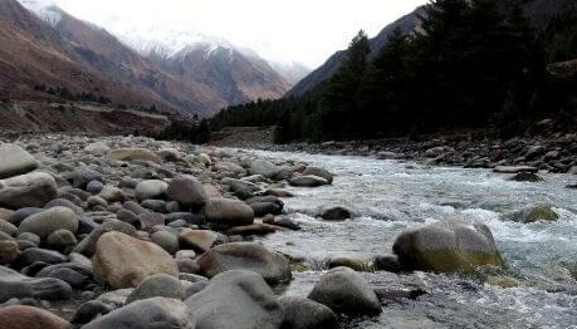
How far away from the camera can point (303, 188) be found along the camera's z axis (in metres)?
16.5

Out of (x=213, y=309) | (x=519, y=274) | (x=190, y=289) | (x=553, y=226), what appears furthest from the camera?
(x=553, y=226)

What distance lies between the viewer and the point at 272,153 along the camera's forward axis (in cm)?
4503

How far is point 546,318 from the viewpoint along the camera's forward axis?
524 centimetres

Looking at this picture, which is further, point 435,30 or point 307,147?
point 307,147

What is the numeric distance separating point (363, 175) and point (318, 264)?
13430 mm

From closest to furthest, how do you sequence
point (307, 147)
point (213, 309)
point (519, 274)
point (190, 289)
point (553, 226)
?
point (213, 309), point (190, 289), point (519, 274), point (553, 226), point (307, 147)

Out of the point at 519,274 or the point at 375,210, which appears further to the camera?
the point at 375,210

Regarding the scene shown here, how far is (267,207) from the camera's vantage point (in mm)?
11528

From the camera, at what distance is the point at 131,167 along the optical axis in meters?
15.5

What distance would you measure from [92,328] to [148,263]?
2.00m

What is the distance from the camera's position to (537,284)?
248 inches

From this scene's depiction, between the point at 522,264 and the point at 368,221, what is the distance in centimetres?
389

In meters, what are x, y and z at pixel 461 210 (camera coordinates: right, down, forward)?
(3.69, 0.97, 11.36)

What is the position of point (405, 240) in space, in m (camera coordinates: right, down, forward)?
(1.60, 1.04, 7.38)

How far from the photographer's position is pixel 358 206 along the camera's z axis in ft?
40.7

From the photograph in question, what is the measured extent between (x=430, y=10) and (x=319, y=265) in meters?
41.0

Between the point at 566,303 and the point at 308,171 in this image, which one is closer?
the point at 566,303

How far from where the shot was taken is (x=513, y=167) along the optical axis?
18.9 m

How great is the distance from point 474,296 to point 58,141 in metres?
32.5

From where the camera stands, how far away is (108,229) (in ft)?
24.0

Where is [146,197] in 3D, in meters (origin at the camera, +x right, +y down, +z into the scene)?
(-2.84, 0.67, 11.15)

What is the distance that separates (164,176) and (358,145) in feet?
108
